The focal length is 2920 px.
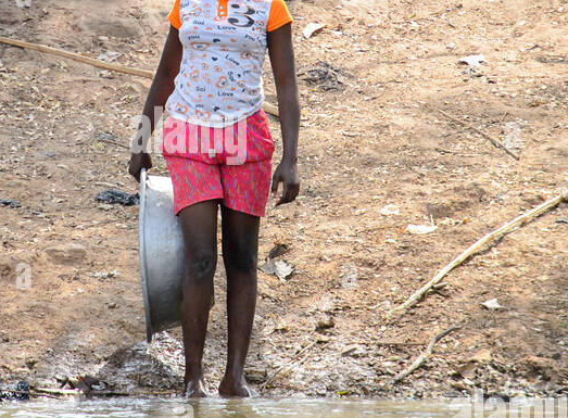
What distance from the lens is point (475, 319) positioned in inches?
412

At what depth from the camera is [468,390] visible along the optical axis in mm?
9898

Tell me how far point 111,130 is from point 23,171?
0.77 m

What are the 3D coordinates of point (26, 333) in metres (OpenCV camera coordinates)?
(-0.91, 0.44, 10.26)

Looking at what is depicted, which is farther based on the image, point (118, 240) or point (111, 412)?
point (118, 240)

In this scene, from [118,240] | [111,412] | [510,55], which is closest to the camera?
[111,412]

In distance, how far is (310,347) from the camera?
1036 centimetres

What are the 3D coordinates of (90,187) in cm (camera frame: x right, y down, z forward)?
(-80, -9, 1209)

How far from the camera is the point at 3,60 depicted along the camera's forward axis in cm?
1371

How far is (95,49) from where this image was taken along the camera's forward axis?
1399 centimetres

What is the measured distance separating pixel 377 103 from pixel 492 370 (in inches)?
138

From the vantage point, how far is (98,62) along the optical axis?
13685 millimetres

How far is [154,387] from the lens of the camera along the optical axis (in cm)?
993

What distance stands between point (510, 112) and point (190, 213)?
3.95 meters

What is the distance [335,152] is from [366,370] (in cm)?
257

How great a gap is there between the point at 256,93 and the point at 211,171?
0.29 meters

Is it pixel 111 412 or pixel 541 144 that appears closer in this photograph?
pixel 111 412

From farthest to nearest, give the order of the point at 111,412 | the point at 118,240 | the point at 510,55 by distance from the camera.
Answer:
the point at 510,55
the point at 118,240
the point at 111,412

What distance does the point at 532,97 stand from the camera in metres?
13.2

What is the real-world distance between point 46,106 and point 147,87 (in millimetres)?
558

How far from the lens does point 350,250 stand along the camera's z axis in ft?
37.0

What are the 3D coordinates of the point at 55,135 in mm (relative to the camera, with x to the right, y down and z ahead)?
(-999, -324, 12761)

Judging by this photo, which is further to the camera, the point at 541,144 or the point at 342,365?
the point at 541,144
